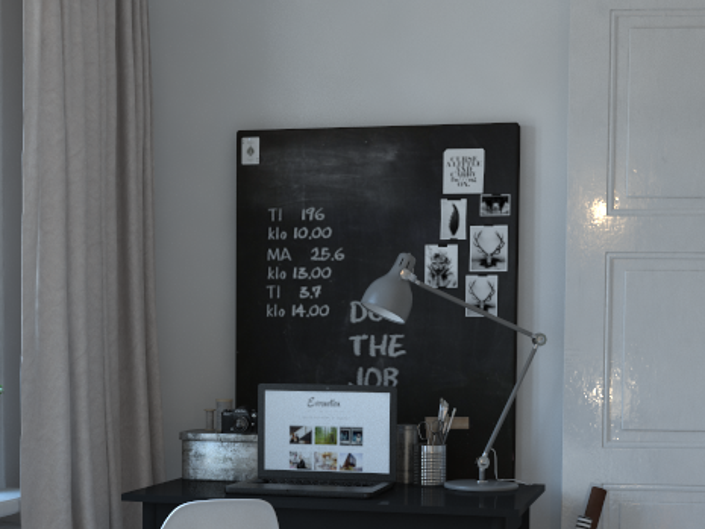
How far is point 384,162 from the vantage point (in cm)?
447

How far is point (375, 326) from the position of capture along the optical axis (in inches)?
175

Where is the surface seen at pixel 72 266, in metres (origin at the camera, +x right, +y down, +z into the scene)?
(-0.83, 0.01, 4.00)

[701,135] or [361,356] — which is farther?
[361,356]

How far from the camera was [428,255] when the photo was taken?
441cm

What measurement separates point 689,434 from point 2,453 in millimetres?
2105

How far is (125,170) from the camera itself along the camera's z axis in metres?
4.42

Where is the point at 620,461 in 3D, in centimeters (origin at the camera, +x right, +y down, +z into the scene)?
(83, 61, 413)

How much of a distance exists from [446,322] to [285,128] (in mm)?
867

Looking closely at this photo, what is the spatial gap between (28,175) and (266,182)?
3.15ft

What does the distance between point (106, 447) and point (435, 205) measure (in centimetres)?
131

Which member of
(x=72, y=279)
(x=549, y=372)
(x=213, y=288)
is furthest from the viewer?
(x=213, y=288)

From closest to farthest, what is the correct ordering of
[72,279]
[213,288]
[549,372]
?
[72,279]
[549,372]
[213,288]

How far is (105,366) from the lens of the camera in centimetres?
419

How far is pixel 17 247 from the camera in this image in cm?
422

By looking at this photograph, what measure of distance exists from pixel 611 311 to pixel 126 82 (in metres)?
1.72

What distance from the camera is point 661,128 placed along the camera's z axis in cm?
418

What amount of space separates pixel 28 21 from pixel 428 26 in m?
1.33

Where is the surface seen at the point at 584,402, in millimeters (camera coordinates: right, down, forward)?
(721, 428, 4150)

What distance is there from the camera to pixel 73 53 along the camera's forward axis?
4.06 meters

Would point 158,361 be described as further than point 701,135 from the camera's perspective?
Yes

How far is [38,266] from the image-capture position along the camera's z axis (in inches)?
153

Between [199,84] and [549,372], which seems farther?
[199,84]
